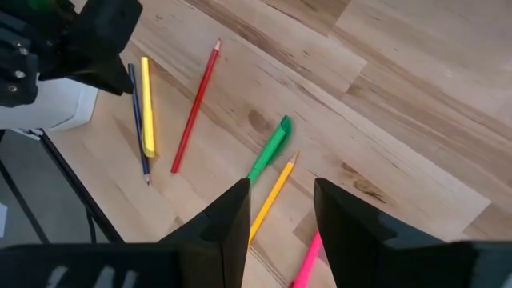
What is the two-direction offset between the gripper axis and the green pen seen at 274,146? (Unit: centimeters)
right 0.4 cm, down 3.9 cm
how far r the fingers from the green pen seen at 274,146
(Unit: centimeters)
roughly 15.7 cm
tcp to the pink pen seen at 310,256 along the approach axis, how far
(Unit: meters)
roughly 0.101 m
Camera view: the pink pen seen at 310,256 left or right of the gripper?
right
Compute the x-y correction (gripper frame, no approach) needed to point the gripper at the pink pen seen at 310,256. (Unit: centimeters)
right 3.7 cm, down 13.2 cm
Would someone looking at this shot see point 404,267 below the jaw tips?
yes
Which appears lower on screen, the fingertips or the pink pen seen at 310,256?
the pink pen seen at 310,256
